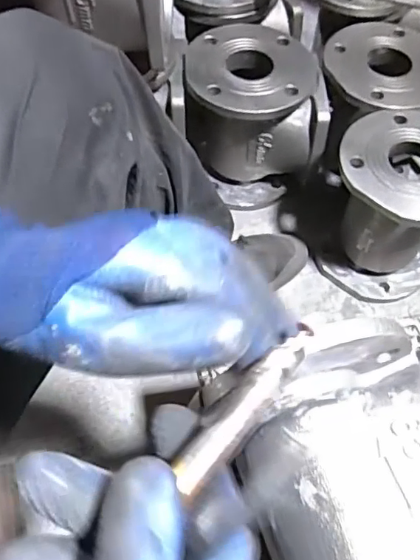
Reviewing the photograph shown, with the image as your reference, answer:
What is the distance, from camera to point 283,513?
303 millimetres

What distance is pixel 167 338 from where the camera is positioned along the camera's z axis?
0.682 ft

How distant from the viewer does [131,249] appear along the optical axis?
21.7 cm

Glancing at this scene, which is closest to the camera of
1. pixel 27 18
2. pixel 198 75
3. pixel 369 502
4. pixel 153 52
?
pixel 369 502

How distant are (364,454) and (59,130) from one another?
27.1 cm

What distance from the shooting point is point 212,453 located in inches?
7.98

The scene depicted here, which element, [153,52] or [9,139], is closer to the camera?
[9,139]

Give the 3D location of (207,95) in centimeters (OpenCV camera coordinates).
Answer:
(-0.3, -23.9, 69.7)

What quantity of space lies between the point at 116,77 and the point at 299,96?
0.399 metres

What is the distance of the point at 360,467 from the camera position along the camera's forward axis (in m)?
0.293

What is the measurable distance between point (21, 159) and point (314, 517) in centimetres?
27.5

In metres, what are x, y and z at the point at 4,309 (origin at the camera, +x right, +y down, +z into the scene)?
(-0.083, 0.012, 0.217)

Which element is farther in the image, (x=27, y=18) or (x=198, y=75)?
(x=198, y=75)

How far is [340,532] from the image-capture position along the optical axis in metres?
0.282

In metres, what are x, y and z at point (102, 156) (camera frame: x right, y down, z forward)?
(-0.071, -0.082, 0.359)

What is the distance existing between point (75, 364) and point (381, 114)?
591 mm

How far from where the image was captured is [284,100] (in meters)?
0.690

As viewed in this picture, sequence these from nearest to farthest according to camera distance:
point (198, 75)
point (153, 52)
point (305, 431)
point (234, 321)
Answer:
1. point (234, 321)
2. point (305, 431)
3. point (153, 52)
4. point (198, 75)

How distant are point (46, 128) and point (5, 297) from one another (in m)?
0.151

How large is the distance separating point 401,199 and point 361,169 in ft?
0.207

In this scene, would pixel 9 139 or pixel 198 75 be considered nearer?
pixel 9 139

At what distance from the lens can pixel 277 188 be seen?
33.02 inches

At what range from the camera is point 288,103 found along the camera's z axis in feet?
2.236
